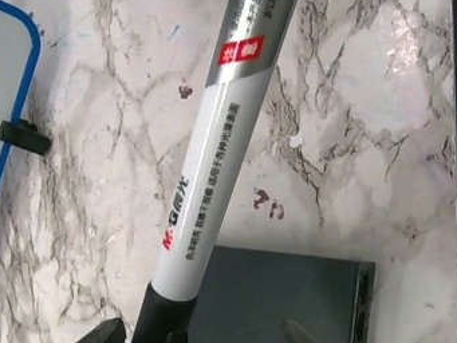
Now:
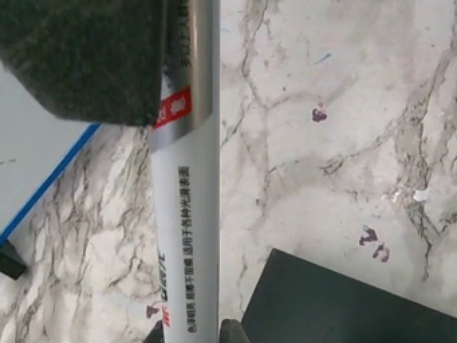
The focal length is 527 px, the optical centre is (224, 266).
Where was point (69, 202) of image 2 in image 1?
[7, 249]
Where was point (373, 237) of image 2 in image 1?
[264, 198]
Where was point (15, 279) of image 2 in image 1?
out of view
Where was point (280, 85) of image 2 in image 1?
[144, 72]
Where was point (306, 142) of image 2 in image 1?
[181, 122]
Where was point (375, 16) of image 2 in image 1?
out of view
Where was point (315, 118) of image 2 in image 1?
[183, 95]
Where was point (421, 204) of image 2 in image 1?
[298, 149]
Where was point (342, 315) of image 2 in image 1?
[245, 288]
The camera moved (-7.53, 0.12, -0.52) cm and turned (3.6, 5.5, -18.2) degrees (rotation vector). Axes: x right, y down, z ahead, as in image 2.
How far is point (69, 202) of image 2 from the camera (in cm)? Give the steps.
Match in image 1: (7, 249)
Lens distortion: small
With the camera's turn undone = (7, 249) rotated by (-3.6, -5.5, 18.2) degrees = (-41, 204)
Parallax in x = -41 - 69 = -110 px
Pixels from centre = -41 - 224 = -265 px
Depth = (focal length × move right - pixels from centre × move ahead) / parallax = (527 × (-7.53) - (-265) × (-0.52)) / (-110) = (-3968.31 - 137.8) / (-110) = -4106.11 / (-110) = 37.3 cm
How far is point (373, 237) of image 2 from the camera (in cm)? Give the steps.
Match in image 1: (264, 198)
Lens distortion: small
With the camera's turn undone = (264, 198) rotated by (-3.6, -5.5, 18.2) degrees = (228, 239)
Parallax in x = 228 - 373 = -145 px
Pixels from centre = 228 - 224 = 4 px
Depth = (focal length × move right - pixels from centre × move ahead) / parallax = (527 × (-7.53) - 4 × (-0.52)) / (-145) = (-3968.31 - (-2.08)) / (-145) = -3966.23 / (-145) = 27.4 cm
